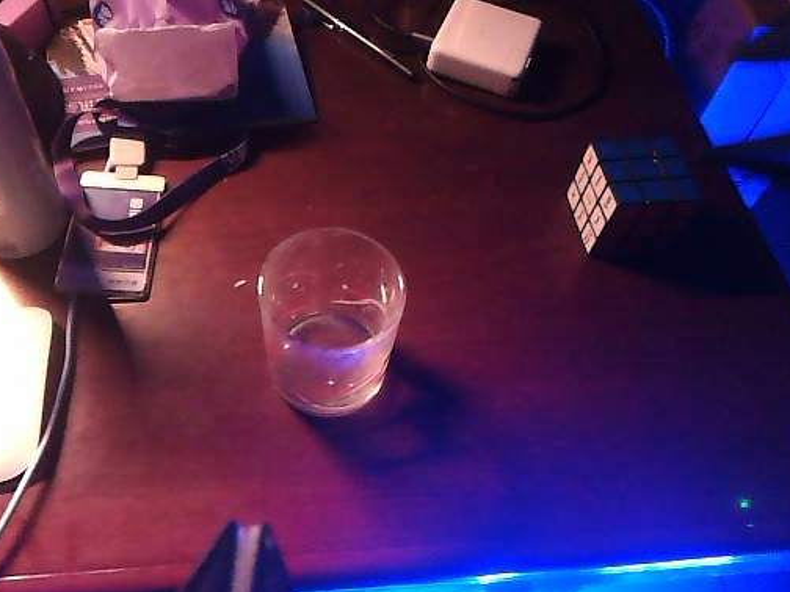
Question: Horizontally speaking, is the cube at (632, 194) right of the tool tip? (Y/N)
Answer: Y

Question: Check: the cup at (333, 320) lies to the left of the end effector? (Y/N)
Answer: N

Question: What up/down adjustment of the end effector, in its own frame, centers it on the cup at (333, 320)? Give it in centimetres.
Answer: The up/down offset of the cup at (333, 320) from the tool axis, in the gripper's own frame, is 18.2 centimetres down.

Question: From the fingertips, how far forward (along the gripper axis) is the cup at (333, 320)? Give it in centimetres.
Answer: 31.5 centimetres along the approach axis.

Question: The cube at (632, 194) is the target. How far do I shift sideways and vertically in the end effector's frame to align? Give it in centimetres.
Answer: The gripper should go 21.0 centimetres to the right and 11.3 centimetres down.

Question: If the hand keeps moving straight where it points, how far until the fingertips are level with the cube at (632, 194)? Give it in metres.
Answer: It's 0.359 metres.

